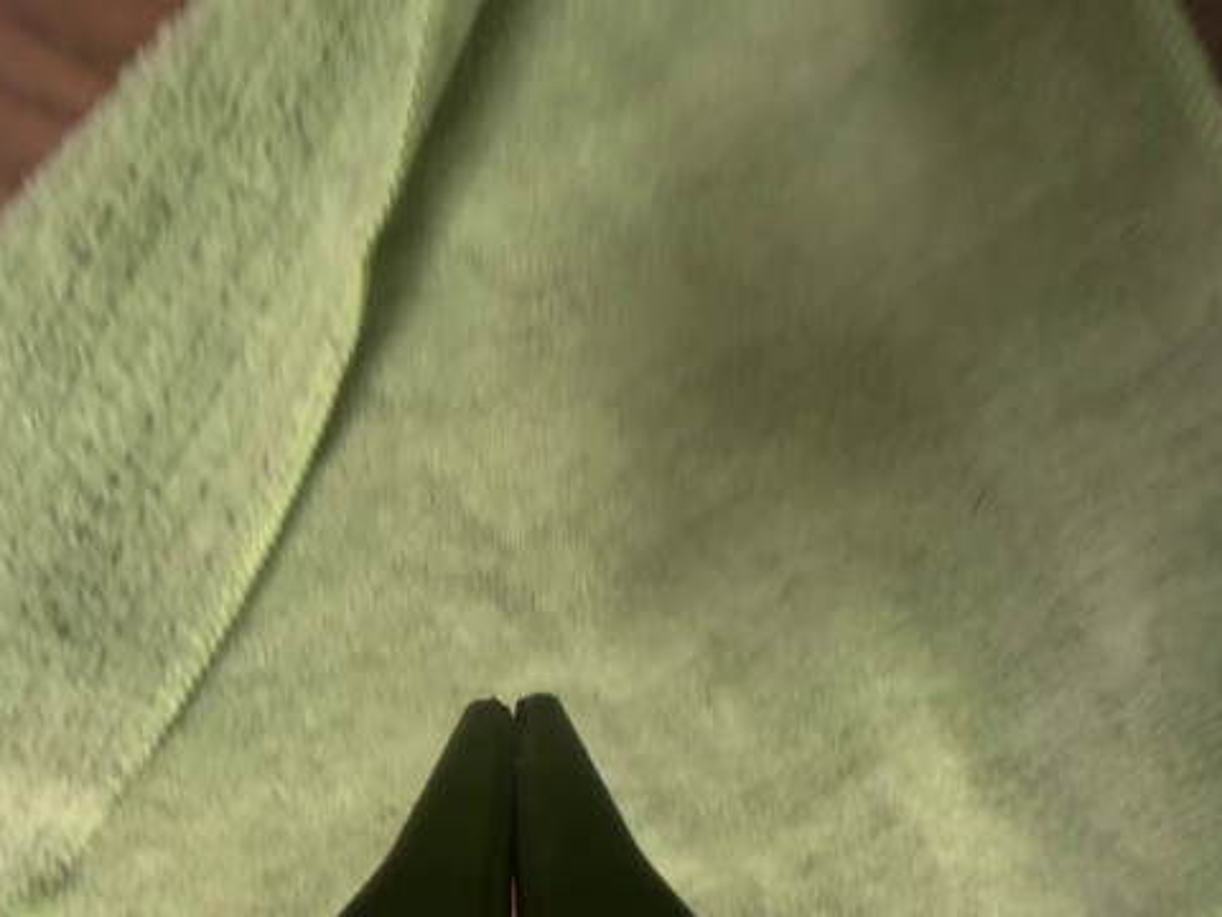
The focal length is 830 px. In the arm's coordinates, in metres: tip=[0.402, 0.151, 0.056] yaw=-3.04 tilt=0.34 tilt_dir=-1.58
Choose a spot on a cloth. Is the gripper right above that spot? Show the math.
Cloth: at (681, 365)
Going straight down, the gripper lands at: (488, 604)
Offset right in the picture: about 0.036 m
Offset up in the picture: about 0.047 m
Picture right, in the arm's axes = (cos(yaw), sin(yaw)) = (cos(-3.04), sin(-3.04)) = (-0.995, -0.101)
Picture up, in the arm's axes = (-sin(yaw), cos(yaw)) = (0.101, -0.995)
Move = offset right * picture right + offset up * picture up = 0.036 * (-0.995, -0.101) + 0.047 * (0.101, -0.995) = (-0.031, -0.050) m
Goal = tip + move = (0.402, 0.151) + (-0.031, -0.050) = (0.371, 0.101) m
Length of the move = sqrt((-0.031)^2 + (-0.050)^2) = 0.059 m
Lined up (within 0.02 m)? 0.059 >= 0.02, so no
